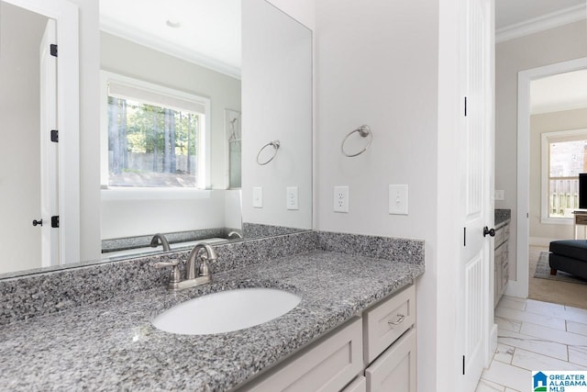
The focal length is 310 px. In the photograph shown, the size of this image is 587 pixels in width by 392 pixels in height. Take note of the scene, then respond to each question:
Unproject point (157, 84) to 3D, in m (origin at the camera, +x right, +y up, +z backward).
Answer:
(-0.46, 0.37, -1.02)

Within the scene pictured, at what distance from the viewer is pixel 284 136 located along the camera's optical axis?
5.14 ft

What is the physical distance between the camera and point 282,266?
1252 millimetres

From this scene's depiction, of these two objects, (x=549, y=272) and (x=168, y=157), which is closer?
(x=168, y=157)

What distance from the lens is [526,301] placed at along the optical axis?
9.91 feet

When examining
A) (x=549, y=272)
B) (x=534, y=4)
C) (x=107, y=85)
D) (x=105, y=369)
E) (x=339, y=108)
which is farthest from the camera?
(x=549, y=272)

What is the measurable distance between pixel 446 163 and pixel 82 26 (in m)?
1.30

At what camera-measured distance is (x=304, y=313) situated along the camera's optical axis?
76cm

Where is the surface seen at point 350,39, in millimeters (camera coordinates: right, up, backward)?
(275, 752, -1464)

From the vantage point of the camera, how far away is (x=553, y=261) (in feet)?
12.5

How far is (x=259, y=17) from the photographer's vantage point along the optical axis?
1.39 m

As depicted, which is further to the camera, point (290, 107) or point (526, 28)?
point (526, 28)

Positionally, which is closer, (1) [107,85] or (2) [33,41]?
(2) [33,41]

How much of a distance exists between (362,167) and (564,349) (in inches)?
79.5

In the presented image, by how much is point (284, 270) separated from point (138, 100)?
78 centimetres

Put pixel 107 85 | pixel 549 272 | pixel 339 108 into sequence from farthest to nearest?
pixel 549 272, pixel 339 108, pixel 107 85

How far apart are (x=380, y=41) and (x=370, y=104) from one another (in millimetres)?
274

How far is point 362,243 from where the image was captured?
1426mm

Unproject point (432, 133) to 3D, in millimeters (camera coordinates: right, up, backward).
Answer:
(560, 251, -1229)

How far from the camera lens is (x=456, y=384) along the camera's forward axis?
4.32 feet

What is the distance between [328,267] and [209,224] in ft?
1.64

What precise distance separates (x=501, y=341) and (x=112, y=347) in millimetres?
2577

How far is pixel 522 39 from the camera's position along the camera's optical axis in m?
3.12
